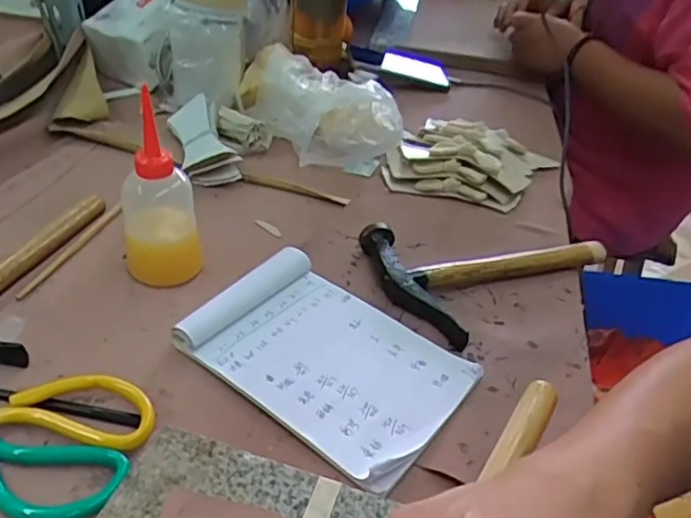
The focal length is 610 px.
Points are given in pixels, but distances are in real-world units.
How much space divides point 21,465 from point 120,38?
0.569 metres

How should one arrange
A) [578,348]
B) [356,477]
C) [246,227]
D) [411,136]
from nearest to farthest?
[356,477]
[578,348]
[246,227]
[411,136]

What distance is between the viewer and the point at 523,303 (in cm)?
56.1

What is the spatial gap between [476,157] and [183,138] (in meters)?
0.346

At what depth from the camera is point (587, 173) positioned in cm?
101.9

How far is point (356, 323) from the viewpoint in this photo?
1.680 feet

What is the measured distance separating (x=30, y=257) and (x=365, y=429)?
1.070ft

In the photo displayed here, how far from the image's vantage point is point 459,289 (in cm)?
56.4

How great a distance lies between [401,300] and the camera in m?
0.533

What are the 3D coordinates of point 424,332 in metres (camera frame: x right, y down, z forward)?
(0.067, 0.062, 0.516)

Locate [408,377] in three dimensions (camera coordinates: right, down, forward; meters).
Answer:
(0.049, 0.092, 0.474)

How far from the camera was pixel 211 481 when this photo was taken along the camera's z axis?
0.369m

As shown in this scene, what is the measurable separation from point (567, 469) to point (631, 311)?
0.804 m

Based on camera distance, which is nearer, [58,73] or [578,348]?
[578,348]

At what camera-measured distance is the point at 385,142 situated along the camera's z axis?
2.338 ft

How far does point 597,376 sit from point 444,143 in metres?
0.474

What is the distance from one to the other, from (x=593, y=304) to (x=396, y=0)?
0.907 meters

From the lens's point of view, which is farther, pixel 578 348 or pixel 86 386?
pixel 578 348

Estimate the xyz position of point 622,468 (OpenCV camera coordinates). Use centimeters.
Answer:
(11.3, 8.6, 25.0)

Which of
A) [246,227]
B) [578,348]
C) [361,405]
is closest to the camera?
[361,405]

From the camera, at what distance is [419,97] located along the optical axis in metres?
0.964

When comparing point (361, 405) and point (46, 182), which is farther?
point (46, 182)

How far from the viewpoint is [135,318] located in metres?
0.507
